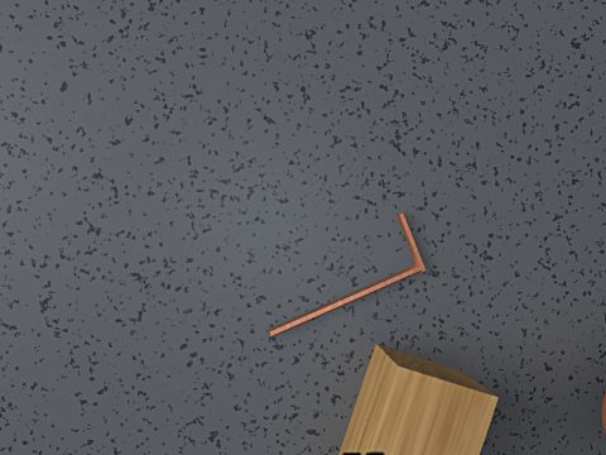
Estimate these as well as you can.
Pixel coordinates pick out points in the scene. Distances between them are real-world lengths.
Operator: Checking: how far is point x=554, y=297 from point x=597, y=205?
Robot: Roughly 0.052 m
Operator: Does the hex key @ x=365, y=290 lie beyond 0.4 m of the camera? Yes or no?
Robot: No
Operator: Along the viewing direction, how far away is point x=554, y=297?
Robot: Roughly 0.225 m
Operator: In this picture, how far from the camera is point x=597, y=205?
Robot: Roughly 0.226 m
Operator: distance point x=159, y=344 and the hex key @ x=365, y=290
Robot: Roughly 0.100 m
